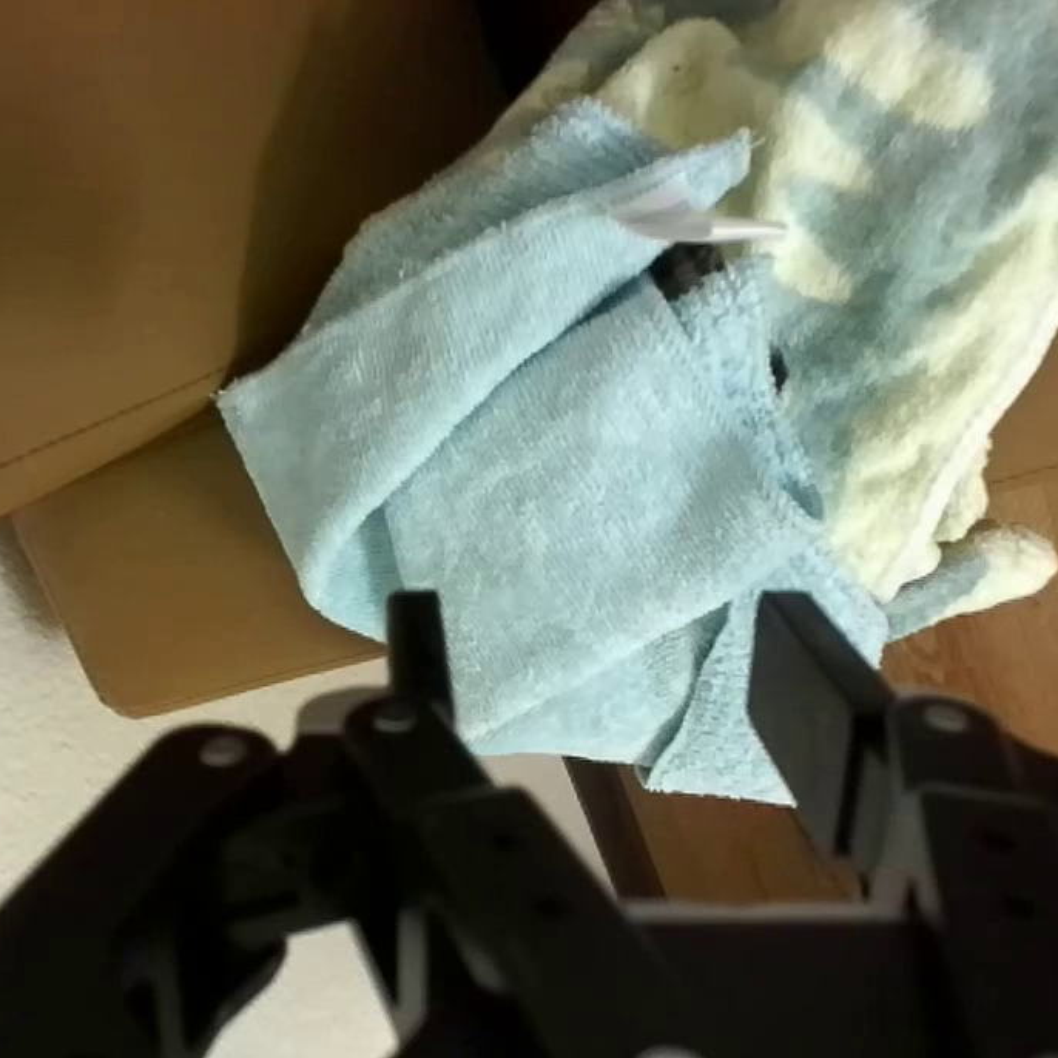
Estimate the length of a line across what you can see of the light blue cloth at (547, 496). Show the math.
Actual size ≈ 18.1 cm
Endpoints: (453, 170), (624, 761)
Size in pixels = √((624 - 453)² + (761 - 170)²) = 615 px
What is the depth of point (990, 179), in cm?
26.5
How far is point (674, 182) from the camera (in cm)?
26.8
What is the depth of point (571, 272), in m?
0.28
